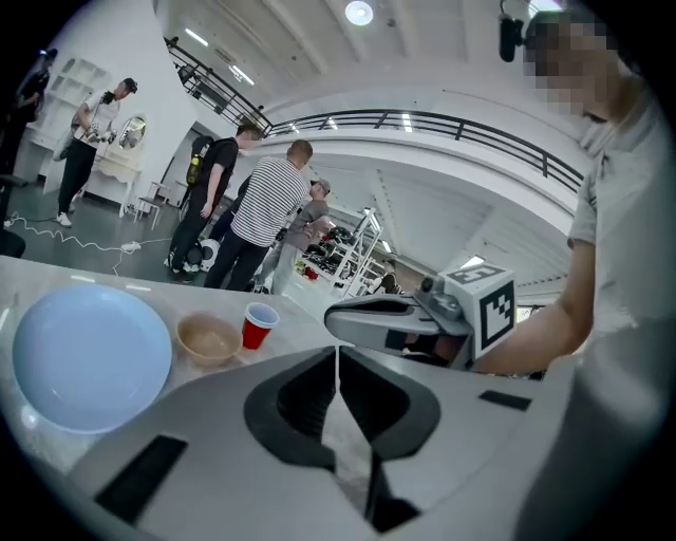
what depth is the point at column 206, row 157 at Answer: Somewhere near 1.0 m.
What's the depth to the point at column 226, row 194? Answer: It's 4.5 m away.
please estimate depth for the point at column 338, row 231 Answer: Its depth is about 2.0 m.
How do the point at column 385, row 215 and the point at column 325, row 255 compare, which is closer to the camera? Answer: That would be the point at column 325, row 255.
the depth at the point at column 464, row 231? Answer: 2.5 m from the camera.
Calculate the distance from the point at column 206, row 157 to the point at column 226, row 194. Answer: About 4.5 m.
